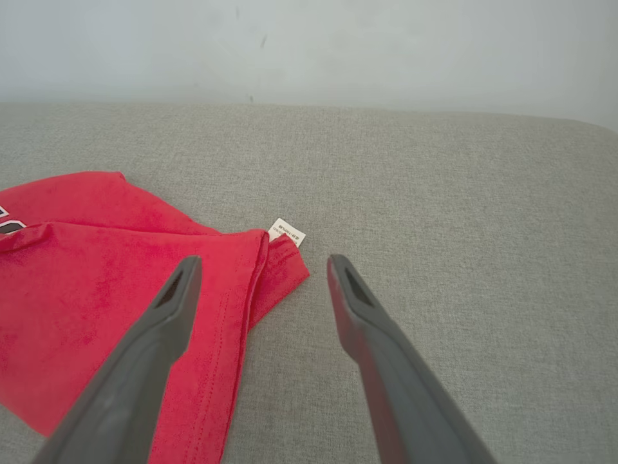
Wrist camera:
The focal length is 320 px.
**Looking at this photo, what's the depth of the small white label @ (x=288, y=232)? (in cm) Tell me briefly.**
24.0cm from the camera.

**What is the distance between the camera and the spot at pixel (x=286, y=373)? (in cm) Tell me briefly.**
About 19.8cm.

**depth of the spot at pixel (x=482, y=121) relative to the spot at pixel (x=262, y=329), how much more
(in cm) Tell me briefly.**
About 14.9cm.

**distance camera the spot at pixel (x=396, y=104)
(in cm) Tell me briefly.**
Maybe 49.8cm.

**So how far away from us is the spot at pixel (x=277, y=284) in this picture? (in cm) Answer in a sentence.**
I'd estimate 21.6cm.

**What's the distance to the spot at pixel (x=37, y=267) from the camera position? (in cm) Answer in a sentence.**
The spot at pixel (x=37, y=267) sits about 21.3cm away.

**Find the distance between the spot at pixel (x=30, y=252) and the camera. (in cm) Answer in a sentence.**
I'd say 21.8cm.

